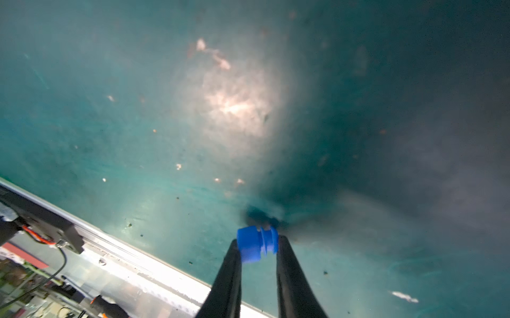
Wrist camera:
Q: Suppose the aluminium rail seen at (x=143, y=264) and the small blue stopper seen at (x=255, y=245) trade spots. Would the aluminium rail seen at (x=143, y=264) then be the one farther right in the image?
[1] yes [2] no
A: 1
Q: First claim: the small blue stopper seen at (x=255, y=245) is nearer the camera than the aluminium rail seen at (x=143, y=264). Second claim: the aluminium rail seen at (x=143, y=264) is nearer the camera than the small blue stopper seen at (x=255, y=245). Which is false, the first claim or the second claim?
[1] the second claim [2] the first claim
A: 1
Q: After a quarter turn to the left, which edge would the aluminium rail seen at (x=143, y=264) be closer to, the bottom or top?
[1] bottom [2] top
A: 1
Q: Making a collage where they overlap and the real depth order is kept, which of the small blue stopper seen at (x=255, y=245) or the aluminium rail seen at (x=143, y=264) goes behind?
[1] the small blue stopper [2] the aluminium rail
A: 2
